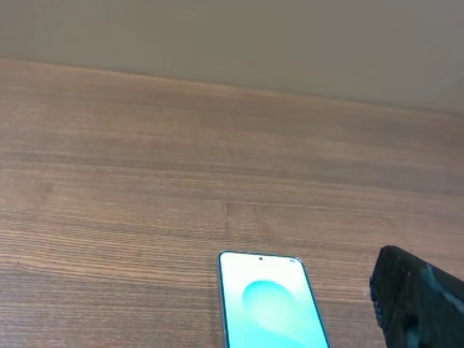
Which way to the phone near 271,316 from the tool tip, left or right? For the phone near 271,316, it's right.
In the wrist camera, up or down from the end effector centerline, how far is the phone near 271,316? Target offset 0.168 m down.
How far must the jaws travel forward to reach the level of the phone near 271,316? That'd be 0.120 m.
